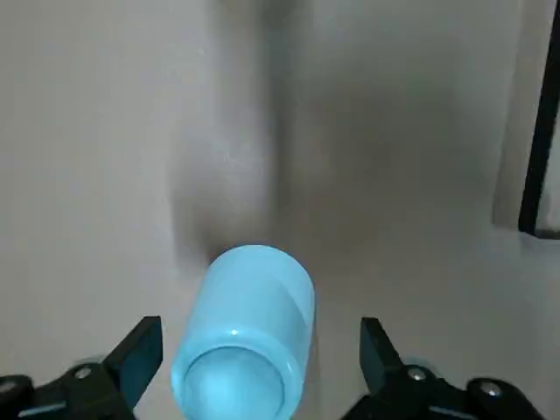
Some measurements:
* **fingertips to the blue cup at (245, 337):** 27 millimeters.
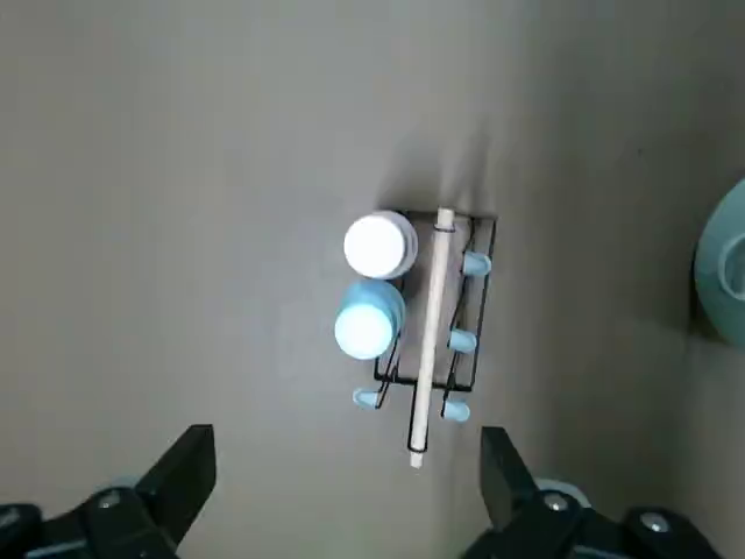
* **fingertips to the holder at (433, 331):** 266 millimeters.
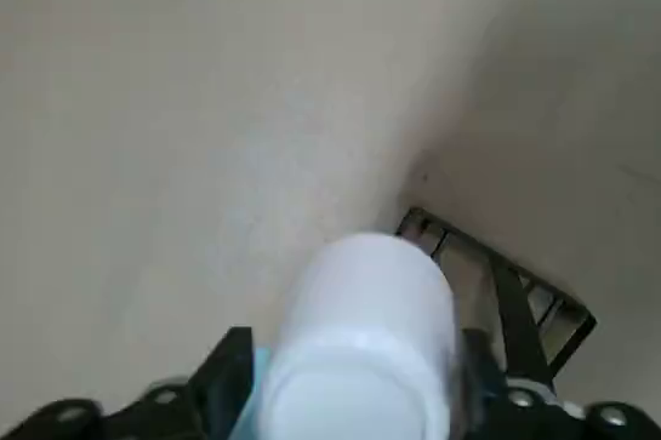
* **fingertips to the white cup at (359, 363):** 34 millimeters.
